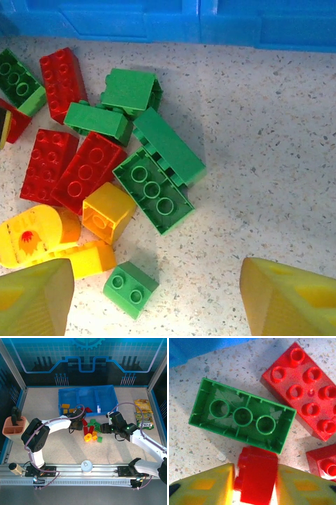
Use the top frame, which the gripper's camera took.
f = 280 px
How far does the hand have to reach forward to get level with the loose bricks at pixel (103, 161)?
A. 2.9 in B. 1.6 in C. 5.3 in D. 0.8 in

C

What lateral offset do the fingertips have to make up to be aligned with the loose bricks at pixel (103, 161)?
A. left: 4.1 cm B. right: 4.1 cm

A

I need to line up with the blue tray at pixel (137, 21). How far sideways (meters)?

left: 0.014 m

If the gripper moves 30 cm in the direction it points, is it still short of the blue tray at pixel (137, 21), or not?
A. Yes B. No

B

